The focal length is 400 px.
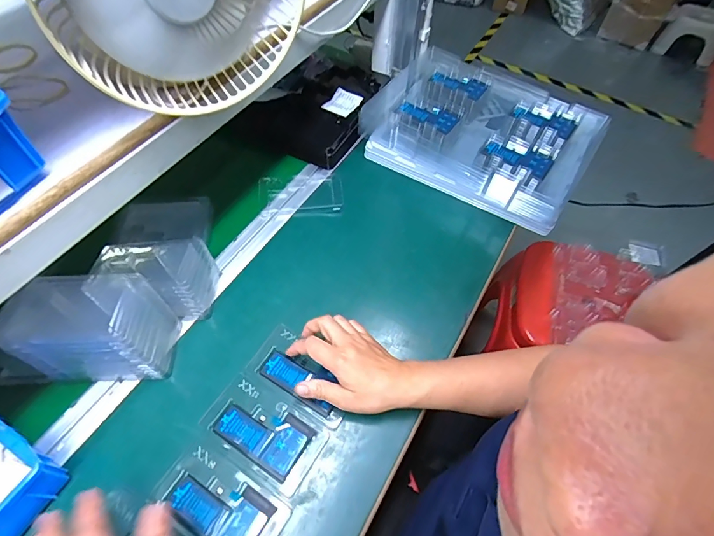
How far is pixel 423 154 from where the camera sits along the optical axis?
609mm

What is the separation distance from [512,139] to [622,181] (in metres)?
1.255

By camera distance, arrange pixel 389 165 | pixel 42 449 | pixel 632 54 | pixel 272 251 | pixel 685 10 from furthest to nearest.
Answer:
pixel 632 54
pixel 685 10
pixel 389 165
pixel 272 251
pixel 42 449

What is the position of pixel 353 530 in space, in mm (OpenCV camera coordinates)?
(-4, 263, 396)

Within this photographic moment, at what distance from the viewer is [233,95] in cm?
37.9

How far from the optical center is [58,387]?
460 mm

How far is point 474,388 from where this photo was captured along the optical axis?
1.409ft

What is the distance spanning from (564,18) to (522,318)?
1989 millimetres

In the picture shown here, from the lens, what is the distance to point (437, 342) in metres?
0.505

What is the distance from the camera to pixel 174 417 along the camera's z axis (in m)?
0.438

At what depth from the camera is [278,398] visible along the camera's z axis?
17.82 inches

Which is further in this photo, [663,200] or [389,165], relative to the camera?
[663,200]

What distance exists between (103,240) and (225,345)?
234 mm

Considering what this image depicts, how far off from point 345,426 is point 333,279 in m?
0.189

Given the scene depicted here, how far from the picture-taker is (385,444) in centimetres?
43.9

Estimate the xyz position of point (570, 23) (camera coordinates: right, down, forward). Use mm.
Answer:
(1111, -1273, 2061)

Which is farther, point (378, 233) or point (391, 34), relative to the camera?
point (391, 34)

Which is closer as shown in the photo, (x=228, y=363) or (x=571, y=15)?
(x=228, y=363)

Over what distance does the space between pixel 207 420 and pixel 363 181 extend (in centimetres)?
41.3

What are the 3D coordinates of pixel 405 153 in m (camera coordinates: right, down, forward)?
(0.077, -0.182, 0.628)

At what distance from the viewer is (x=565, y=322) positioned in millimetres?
775

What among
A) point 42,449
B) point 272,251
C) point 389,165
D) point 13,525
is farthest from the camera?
point 389,165

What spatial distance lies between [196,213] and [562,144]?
1.769 ft
